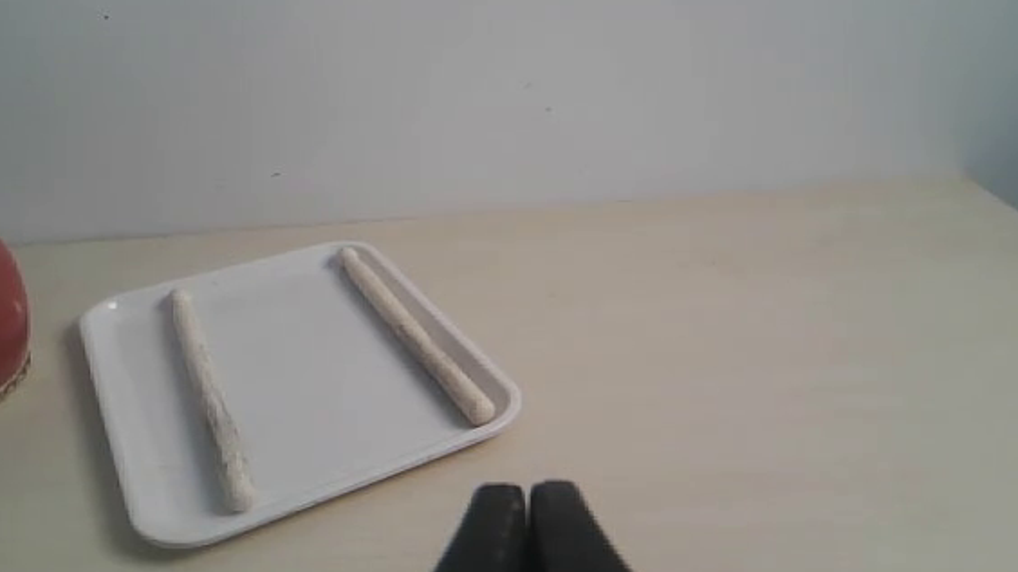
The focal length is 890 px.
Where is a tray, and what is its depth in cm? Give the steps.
Position in the image: (300, 376)
Endpoints: (105, 436), (461, 334)
Size in the image = √((461 - 105)² + (436 - 334)²) = 370 px
Real size ≈ 19.9 cm
Distance = focal length · real size / size in the image = 890 · 19.9 / 370 = 47.9 cm
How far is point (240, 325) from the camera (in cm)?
56.4
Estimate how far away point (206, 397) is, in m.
0.49
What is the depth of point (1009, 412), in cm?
47.2
